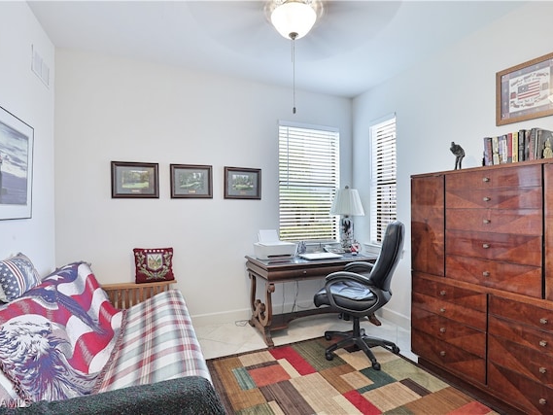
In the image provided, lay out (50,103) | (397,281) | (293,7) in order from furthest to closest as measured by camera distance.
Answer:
(397,281) > (50,103) > (293,7)

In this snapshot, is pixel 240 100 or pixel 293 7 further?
pixel 240 100

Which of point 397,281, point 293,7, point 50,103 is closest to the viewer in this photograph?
point 293,7

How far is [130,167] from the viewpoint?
298cm

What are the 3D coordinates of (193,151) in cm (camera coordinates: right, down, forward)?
(-90, -61, 324)

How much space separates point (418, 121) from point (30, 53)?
134 inches

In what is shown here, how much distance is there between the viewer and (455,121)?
2.74 meters

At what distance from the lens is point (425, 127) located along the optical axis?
3.03 m

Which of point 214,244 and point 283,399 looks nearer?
point 283,399

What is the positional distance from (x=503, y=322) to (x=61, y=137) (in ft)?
12.4

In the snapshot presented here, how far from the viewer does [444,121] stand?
2842 mm

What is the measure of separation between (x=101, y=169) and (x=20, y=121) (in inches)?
37.4

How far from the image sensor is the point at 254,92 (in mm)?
3506

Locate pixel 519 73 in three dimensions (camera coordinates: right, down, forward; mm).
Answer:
(1824, -1008, 2254)

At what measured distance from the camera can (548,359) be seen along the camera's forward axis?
166cm

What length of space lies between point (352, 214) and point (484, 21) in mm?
2035

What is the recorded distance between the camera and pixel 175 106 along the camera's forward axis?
3.16m

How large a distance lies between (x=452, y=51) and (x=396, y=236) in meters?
1.84

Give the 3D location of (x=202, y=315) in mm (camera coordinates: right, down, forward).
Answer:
(-804, 1171, 3242)

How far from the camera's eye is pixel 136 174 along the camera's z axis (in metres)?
3.00

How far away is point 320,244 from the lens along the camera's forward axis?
12.5 feet

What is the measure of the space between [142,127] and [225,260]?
166cm

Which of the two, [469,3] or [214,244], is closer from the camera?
[469,3]
